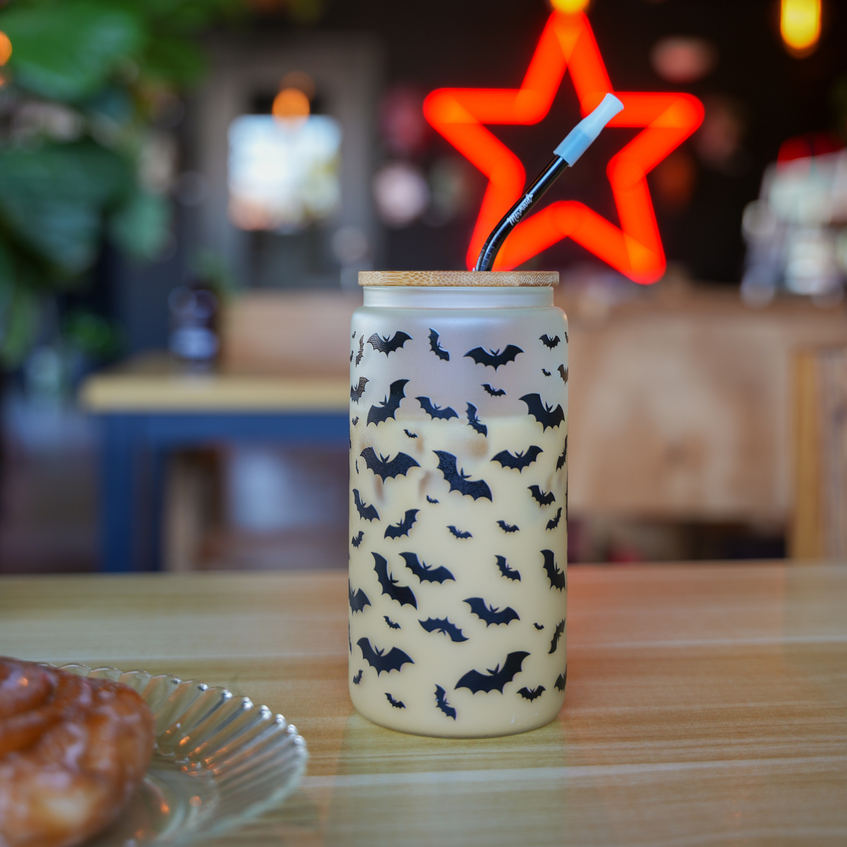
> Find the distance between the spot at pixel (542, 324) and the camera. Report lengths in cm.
Approx. 49.3cm
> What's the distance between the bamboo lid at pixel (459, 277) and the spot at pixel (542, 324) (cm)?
Approx. 3.2cm
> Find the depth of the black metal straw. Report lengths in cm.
Approx. 49.2cm
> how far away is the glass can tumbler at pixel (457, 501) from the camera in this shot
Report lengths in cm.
Approx. 49.1cm
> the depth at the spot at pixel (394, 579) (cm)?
Approx. 49.6cm
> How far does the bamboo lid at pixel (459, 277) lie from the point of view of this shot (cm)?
Approx. 48.5cm
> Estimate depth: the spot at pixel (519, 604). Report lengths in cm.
Approx. 49.6cm
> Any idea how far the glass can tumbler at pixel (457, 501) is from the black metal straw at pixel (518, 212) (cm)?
Approx. 9.7cm
